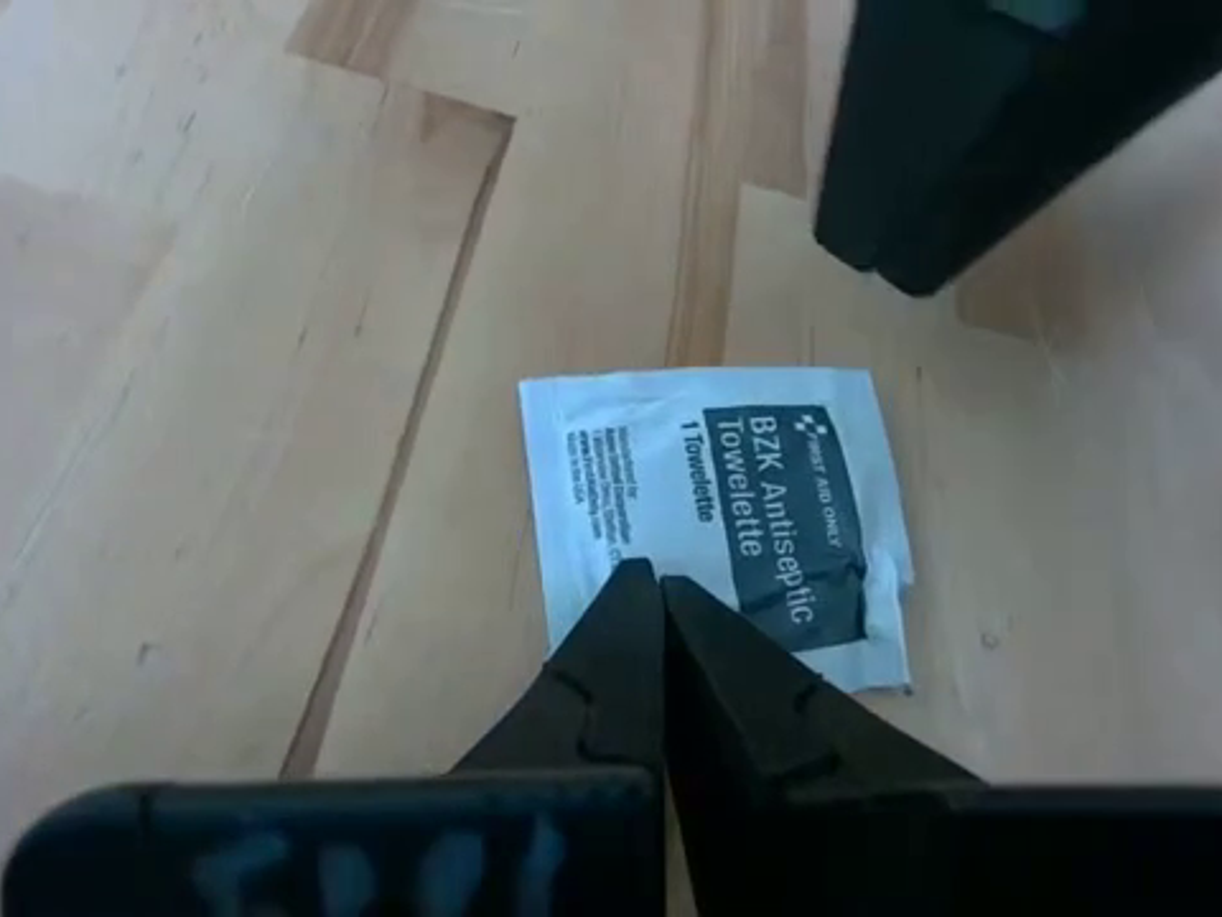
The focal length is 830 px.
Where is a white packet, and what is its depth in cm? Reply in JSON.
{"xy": [711, 469], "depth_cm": 10.4}
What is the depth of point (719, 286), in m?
0.12
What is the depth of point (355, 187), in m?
0.11
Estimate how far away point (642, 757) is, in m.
0.06
